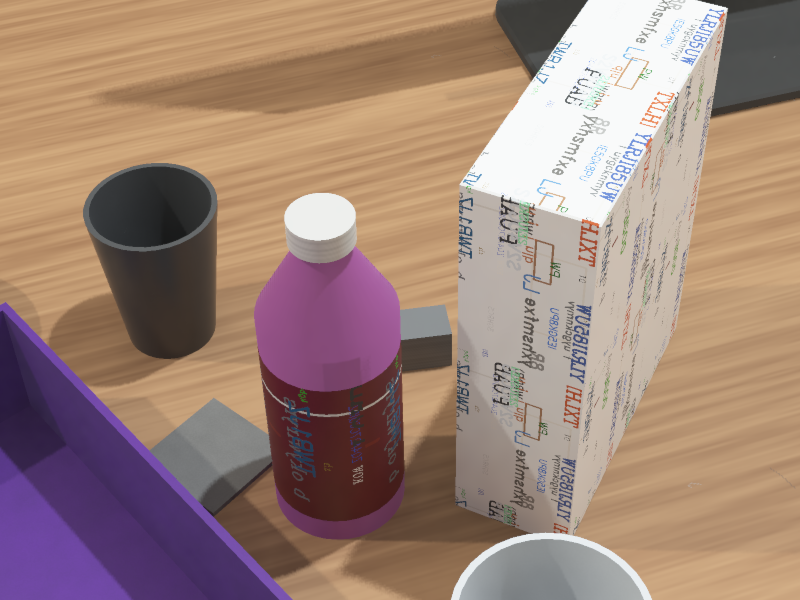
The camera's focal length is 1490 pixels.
- distance camera the tile at (215, 455)
(in m) Just the number.
= 0.765
- How distant is the box at (578, 255) from the cup at (165, 275) in m? Just the number.
= 0.258
- What's the distance to the bottle at (331, 376) from the camera position in m? Just the number.
= 0.646
- How far back from the lens is the box at (578, 255) in m? Just the number.
= 0.591
- Is point (563, 370) nearer to the camera than the cup at (165, 275), or the other way round?
= point (563, 370)
- i need the depth for point (420, 371)
(in m) Just the number.
= 0.808
